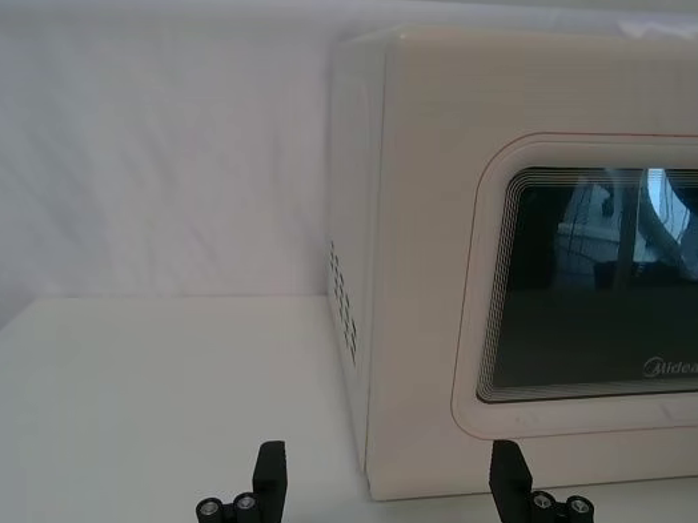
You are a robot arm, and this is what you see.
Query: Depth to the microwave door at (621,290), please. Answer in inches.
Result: 10.5 in
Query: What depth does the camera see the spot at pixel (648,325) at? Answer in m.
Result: 0.275 m
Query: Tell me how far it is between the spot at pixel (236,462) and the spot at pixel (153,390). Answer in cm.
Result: 10.8 cm
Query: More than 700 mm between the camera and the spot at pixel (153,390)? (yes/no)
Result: no
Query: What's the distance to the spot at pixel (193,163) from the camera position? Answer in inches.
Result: 20.6 in
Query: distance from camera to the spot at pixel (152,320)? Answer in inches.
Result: 20.4 in
